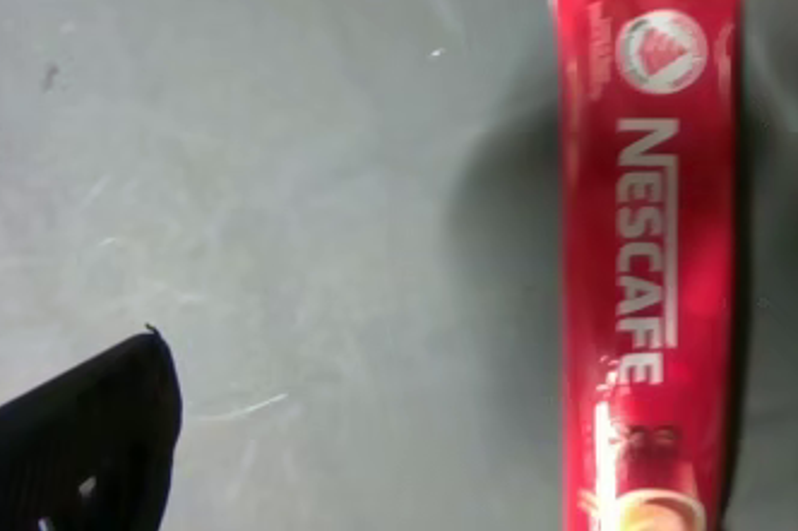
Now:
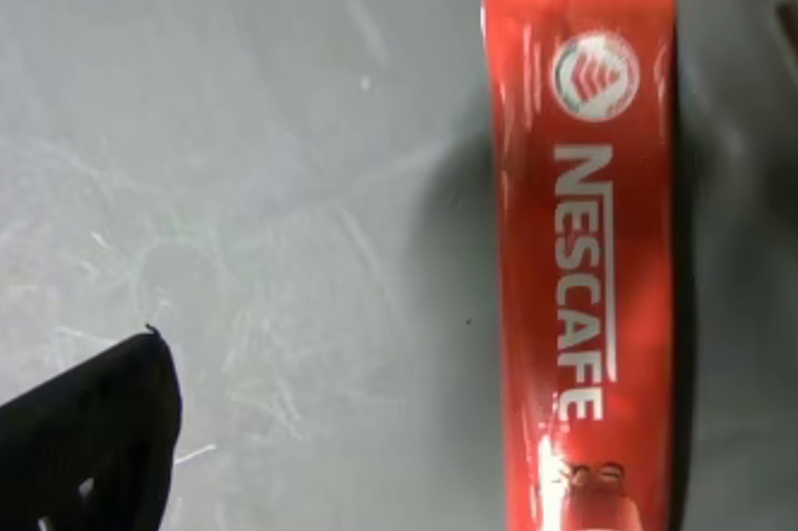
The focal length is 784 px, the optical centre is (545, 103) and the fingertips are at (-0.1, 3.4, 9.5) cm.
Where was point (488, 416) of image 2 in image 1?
[544, 380]
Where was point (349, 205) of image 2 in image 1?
[416, 170]
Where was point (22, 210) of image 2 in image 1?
[111, 166]
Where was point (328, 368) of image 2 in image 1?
[393, 326]
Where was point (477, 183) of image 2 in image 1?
[539, 153]
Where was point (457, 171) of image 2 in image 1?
[522, 141]
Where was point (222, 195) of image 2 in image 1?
[296, 158]
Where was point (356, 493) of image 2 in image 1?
[417, 446]
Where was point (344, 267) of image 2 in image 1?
[410, 230]
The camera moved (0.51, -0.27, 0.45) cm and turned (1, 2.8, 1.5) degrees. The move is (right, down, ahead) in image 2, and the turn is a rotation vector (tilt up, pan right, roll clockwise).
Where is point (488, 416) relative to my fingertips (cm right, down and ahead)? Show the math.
In image 1: (544, 380)
Lens distortion: small
With the camera's turn undone = (544, 380) rotated by (-1, -2.8, -1.5) degrees = (513, 396)
Shift in x = 513 − 488 = 25 px
Pixels from centre = 513 − 545 = -32 px
Depth = (focal length × move right − pixels from centre × move ahead) ÷ shift = (784 × 0.51 − (-32) × 0.45) ÷ 25 = (399.84 − (-14.4)) ÷ 25 = 414.24 ÷ 25 = 16.6 cm
Right of the camera = (x − centre x) × depth ÷ focal length = (488 − 545) × 16.6 ÷ 784 = -1.2 cm
Down from the camera = (y − centre y) × depth ÷ focal length = (416 − 103) × 16.6 ÷ 784 = 6.6 cm
Offset = (right, down, depth) − fingertips = (-1.2, 6.6, 16.6) − (-0.1, 3.4, 9.5) = (-1.1, 3.2, 7.1) cm
If I closed now, would that point be between the fingertips? no
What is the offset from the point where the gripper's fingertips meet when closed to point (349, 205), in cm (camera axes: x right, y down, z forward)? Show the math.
In image 1: (416, 170)
Lens distortion: small
With the camera's turn undone = (416, 170) rotated by (-1, -2.8, -1.5) degrees = (378, 188)
Shift in x = 378 − 349 = 29 px
Pixels from centre = 378 − 545 = -167 px
Depth = (focal length × move right − pixels from centre × move ahead) ÷ shift = (784 × 0.51 − (-167) × 0.45) ÷ 29 = (399.84 − (-75.15)) ÷ 29 = 474.99 ÷ 29 = 16.4 cm
Right of the camera = (x − centre x) × depth ÷ focal length = (349 − 545) × 16.4 ÷ 784 = -4.1 cm
Down from the camera = (y − centre y) × depth ÷ focal length = (205 − 103) × 16.4 ÷ 784 = 2.1 cm
Offset = (right, down, depth) − fingertips = (-4.1, 2.1, 16.4) − (-0.1, 3.4, 9.5) = (-4.0, -1.3, 6.9) cm
If I closed now, would that point be between the fingertips? no
